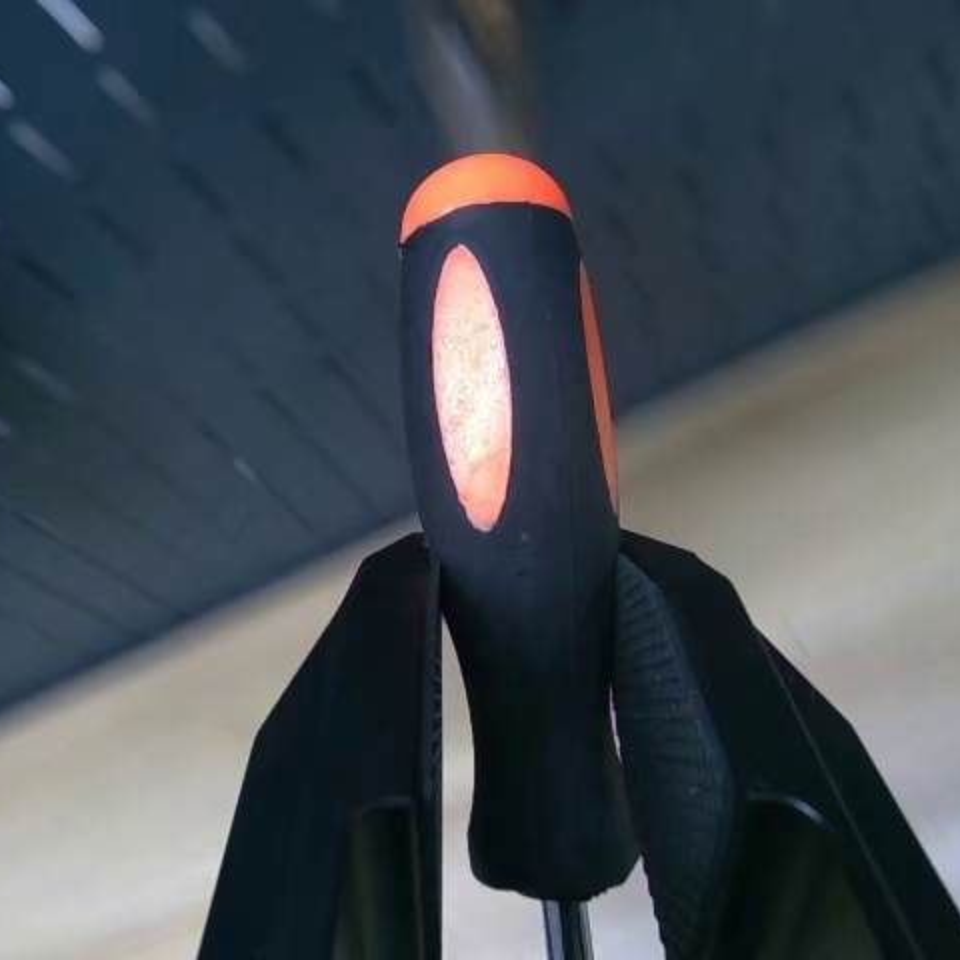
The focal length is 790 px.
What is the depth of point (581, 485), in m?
0.087
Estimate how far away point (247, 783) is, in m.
0.063
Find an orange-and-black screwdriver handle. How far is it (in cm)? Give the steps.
Position in the image: (509, 431)
Endpoints: (478, 157), (560, 898)
Size in pixels = √((560 − 478)² + (898 − 157)²) = 746 px
Physical size ≈ 8.5 cm
Depth = focal length × physical size ÷ size in pixels = 790 × 8.5 ÷ 746 = 9.0 cm
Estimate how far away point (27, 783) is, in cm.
32.1
